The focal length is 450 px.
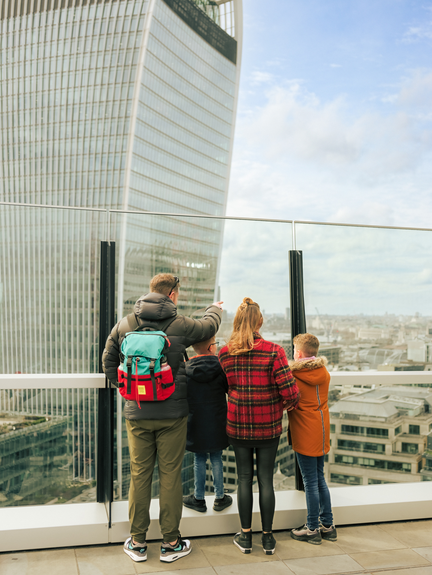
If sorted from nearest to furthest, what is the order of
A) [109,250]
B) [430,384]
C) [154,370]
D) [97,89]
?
[154,370]
[109,250]
[430,384]
[97,89]

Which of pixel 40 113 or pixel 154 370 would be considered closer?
pixel 154 370

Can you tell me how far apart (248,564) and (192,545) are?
472mm

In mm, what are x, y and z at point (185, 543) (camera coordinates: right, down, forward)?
(-205, 1759, 3109)

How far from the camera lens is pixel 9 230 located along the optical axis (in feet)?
11.1

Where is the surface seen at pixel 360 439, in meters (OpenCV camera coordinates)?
(1.29, 1.36, 4.02)

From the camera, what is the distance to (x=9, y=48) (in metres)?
70.6

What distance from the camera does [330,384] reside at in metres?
3.98

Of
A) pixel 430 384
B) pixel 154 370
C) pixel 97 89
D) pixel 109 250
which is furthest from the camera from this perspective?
pixel 97 89

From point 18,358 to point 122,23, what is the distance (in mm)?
75797

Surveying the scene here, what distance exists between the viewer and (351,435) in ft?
13.1

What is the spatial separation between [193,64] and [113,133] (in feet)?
70.3

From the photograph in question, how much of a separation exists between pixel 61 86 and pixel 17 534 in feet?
250

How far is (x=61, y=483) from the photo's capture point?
3.52m

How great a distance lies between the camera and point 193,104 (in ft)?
250

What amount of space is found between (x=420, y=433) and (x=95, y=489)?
293 centimetres

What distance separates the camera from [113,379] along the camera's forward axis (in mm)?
3110

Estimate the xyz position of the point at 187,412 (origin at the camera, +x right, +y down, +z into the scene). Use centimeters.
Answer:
(-19, 85, 306)

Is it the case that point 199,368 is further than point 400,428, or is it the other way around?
point 400,428

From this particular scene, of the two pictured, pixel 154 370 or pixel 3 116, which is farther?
pixel 3 116

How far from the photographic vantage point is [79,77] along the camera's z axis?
67582mm

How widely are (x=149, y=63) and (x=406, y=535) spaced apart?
243ft

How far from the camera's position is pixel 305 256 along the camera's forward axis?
13.1 ft
